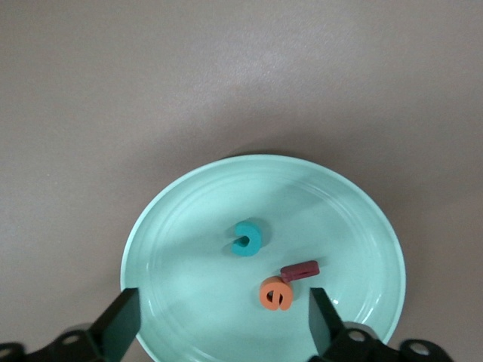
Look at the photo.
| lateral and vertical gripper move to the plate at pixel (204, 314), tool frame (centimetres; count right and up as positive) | -2.0, -4.4 |
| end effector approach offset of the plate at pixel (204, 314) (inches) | 2.2 |
